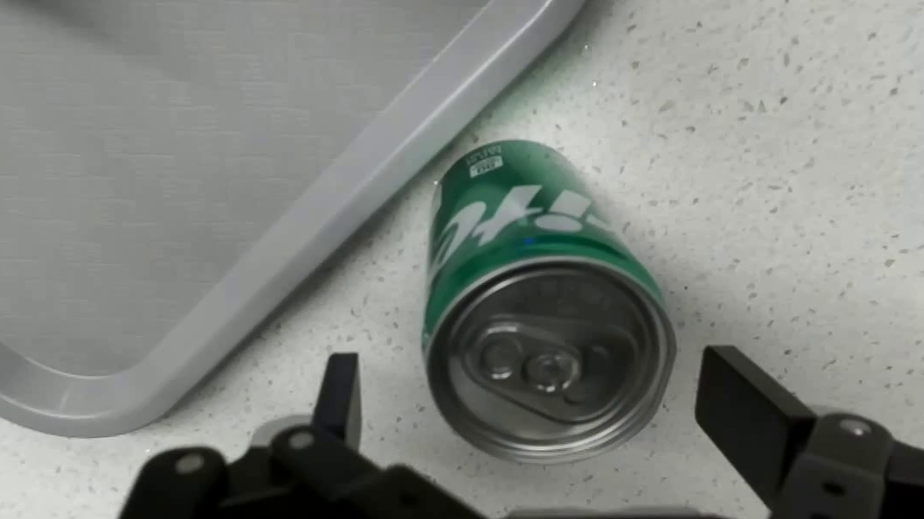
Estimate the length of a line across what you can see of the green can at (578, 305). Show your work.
Real span ≈ 5.2 cm
Edge pixels: (428, 293), (666, 312)
Span in the image = √((666 − 428)² + (312 − 293)²) = 239 px
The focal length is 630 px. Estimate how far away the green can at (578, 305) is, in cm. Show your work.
Depth = focal length × real span ÷ span in the image = 630 × 5.2 ÷ 239 = 13.7 cm
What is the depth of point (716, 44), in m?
0.20
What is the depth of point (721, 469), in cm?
28.2
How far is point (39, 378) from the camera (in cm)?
26.0
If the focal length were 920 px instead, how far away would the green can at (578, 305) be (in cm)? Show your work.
Depth = focal length × real span ÷ span in the image = 920 × 5.2 ÷ 239 = 20.0 cm
